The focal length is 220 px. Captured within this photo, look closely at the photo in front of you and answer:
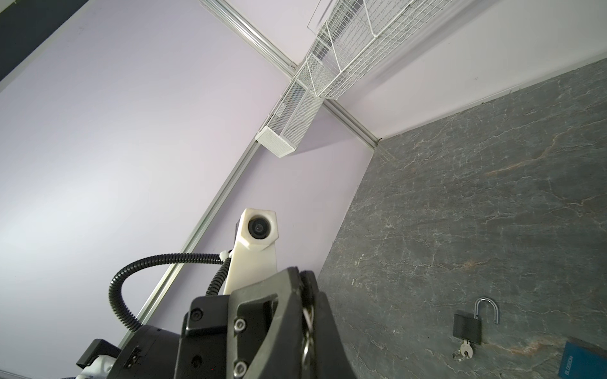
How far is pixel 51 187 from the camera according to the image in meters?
0.525

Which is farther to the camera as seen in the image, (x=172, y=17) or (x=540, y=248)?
(x=172, y=17)

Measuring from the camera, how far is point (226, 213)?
66.7cm

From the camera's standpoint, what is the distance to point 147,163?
0.597 m

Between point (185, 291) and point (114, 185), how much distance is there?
32.5 cm

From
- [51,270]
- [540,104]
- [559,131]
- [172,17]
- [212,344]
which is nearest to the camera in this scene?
[212,344]

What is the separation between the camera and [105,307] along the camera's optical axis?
0.548 m

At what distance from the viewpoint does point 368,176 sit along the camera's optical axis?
2.478 ft

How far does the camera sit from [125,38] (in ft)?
1.946

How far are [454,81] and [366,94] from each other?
251 millimetres

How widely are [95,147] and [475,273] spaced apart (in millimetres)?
865

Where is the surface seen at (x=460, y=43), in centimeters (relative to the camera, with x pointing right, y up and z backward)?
(34.2, 29.9, -45.4)

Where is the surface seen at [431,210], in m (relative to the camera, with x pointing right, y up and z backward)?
(0.277, -0.042, -0.466)

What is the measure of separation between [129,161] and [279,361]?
27.77 inches

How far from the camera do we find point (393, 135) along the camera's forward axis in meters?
0.764

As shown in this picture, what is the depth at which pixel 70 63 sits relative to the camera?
1.799ft

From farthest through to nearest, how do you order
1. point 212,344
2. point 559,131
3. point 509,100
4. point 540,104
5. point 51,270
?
point 51,270 → point 509,100 → point 540,104 → point 559,131 → point 212,344

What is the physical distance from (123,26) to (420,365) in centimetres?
100.0

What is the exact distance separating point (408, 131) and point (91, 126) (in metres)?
0.901

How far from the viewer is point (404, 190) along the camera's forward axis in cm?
56.9

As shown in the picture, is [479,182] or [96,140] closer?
[479,182]

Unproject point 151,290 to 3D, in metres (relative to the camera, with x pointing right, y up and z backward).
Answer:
(-0.406, -0.250, -0.587)
